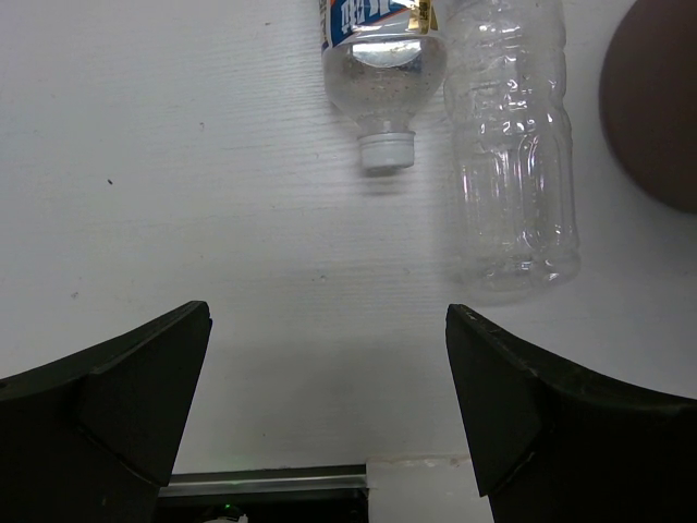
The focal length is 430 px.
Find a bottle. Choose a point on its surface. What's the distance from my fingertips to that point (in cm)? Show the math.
Where the fingertips would meet: at (324, 313), depth ≈ 14.9 cm
Bottle: at (383, 46), depth ≈ 20.3 cm
Forward = object depth - fingertip depth = 20.3 - 14.9 = 5.4 cm
Right of the fingertips ≈ 2.6 cm
Down from the fingertips ≈ -12.1 cm
Total distance = √(forward² + right² + down²) = √(5.4² + 2.6² + (-12.1)²) = 13.5 cm
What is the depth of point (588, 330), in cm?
28.1
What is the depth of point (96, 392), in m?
0.083
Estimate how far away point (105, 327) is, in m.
0.291
